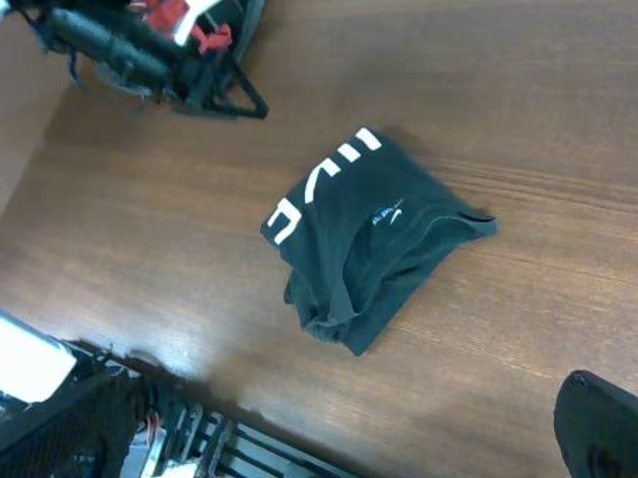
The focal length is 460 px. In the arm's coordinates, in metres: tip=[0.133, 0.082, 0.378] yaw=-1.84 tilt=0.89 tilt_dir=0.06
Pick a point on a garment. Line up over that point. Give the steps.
Garment: at (367, 225)
Going straight down, the gripper lands at: (500, 413)
Gap right in the picture ~ -0.115 m
Gap up in the picture ~ 0.191 m
Picture right, in the arm's axes = (cos(yaw), sin(yaw)) = (cos(-1.84), sin(-1.84)) = (-0.266, -0.964)
Picture up, in the arm's axes = (-sin(yaw), cos(yaw)) = (0.964, -0.266)
Move = gap right * picture right + gap up * picture up = -0.115 * (-0.266, -0.964) + 0.191 * (0.964, -0.266) = (0.215, 0.060) m
New position = tip + move = (0.133, 0.082) + (0.215, 0.060) = (0.348, 0.142) m
Length of the move = sqrt(0.215**2 + 0.060**2) = 0.223 m
Already lined up (within 0.02 m)? 0.223 >= 0.02, so no
